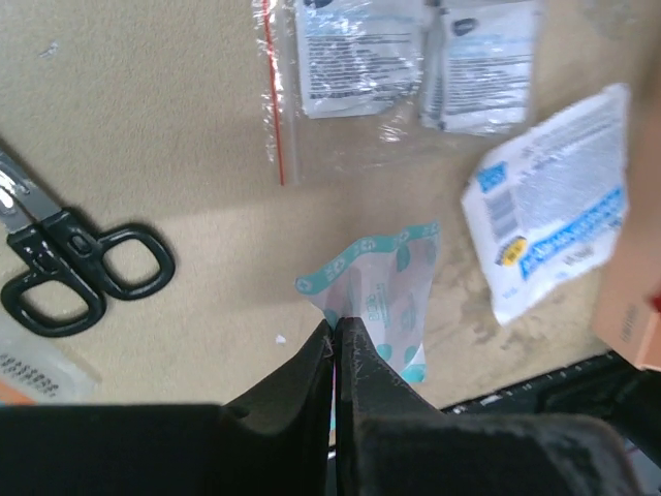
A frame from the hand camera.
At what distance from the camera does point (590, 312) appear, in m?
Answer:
0.311 metres.
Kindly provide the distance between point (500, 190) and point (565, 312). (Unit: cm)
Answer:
14.5 centimetres.
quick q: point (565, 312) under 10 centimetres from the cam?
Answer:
No.
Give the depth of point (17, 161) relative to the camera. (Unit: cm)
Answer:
16.1 centimetres.
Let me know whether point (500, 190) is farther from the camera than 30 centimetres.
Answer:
No.
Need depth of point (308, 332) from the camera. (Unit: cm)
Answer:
23.6 centimetres.
